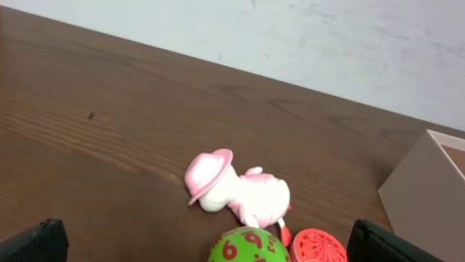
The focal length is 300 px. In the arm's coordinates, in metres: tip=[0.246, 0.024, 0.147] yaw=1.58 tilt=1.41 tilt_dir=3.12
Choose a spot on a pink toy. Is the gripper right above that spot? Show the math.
Pink toy: at (254, 193)
Going straight down, the gripper lands: below the picture
Offset right in the picture: about 0.077 m
Offset up in the picture: about 0.141 m
Picture right, in the arm's axes = (cos(yaw), sin(yaw)) = (cos(1.58), sin(1.58)) = (-0.009, 1.000)
Picture up, in the arm's axes = (-sin(yaw), cos(yaw)) = (-1.000, -0.009)
Move = offset right * picture right + offset up * picture up = 0.077 * (-0.009, 1.000) + 0.141 * (-1.000, -0.009) = (-0.142, 0.076) m
New position = tip + move = (0.246, 0.024) + (-0.142, 0.076) = (0.104, 0.100) m
Length of the move = sqrt((-0.142)^2 + 0.076^2) = 0.161 m
Lined up (within 0.02 m)? 0.161 >= 0.02, so no
